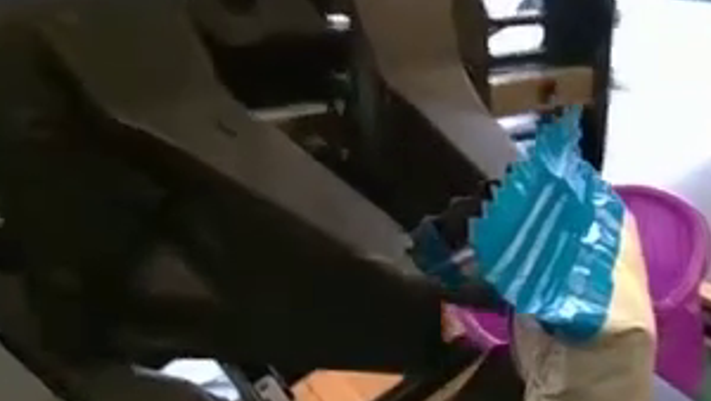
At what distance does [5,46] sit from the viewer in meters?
0.119

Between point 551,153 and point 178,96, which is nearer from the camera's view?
point 551,153

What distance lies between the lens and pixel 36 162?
0.403 ft

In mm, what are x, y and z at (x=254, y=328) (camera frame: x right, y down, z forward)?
(-14, 19, 115)

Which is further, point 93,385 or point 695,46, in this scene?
point 695,46

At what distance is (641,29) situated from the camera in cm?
323.0

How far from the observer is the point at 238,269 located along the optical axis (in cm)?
11.4

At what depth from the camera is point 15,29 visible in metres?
0.119

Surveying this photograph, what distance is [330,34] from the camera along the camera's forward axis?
16.0 cm

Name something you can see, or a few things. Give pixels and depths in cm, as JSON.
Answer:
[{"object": "slim white-and-blue candy bar", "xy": [555, 271], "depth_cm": 6.9}]

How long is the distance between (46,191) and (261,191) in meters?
0.040

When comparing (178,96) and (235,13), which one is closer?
(178,96)

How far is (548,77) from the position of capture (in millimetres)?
184

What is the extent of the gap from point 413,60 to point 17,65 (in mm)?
61

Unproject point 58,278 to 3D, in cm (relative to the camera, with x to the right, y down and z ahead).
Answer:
(-4.5, 1.2, 12.9)

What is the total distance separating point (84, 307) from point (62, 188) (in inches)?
0.79

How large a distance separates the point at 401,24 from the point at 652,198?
0.405 m

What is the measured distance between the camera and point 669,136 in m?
2.441
